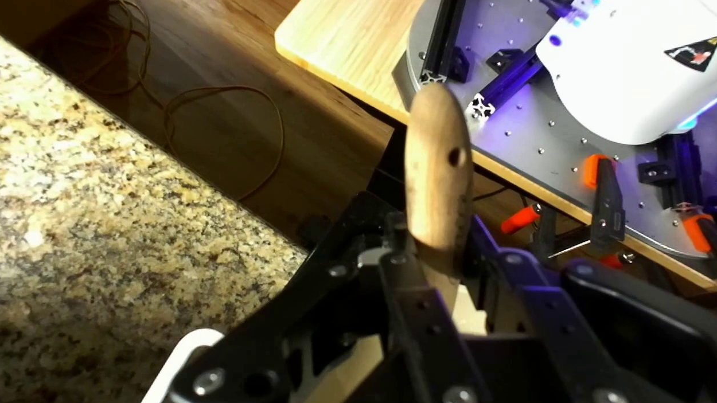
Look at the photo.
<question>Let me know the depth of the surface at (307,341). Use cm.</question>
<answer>10.6</answer>
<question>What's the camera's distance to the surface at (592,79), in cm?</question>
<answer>41.4</answer>
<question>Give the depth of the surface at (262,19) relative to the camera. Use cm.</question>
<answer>155.7</answer>
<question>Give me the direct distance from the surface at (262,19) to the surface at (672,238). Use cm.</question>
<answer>148.9</answer>
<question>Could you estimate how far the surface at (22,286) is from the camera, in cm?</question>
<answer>35.7</answer>
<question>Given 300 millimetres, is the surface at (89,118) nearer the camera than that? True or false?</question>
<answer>False</answer>
